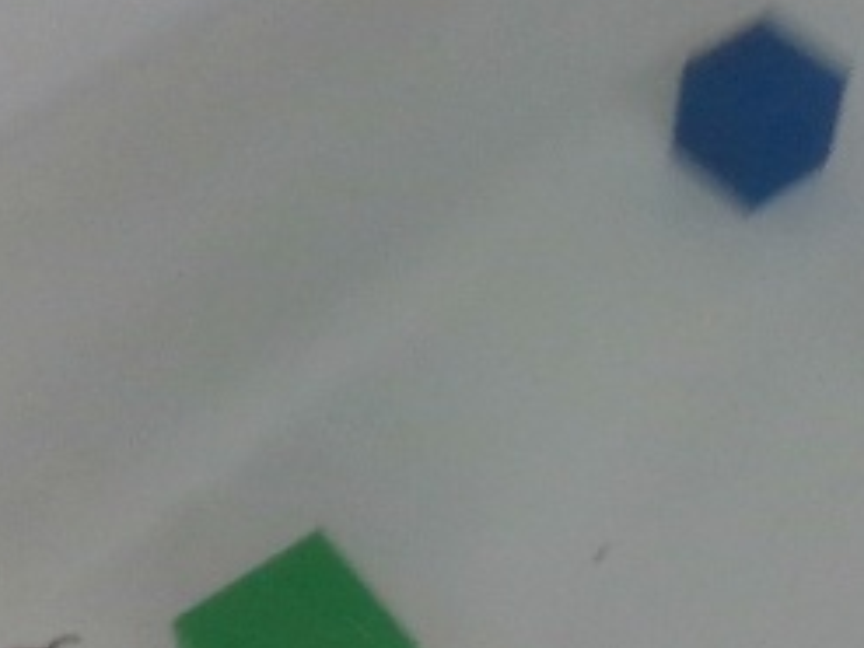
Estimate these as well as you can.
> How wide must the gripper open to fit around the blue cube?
Approximately 0.072m.
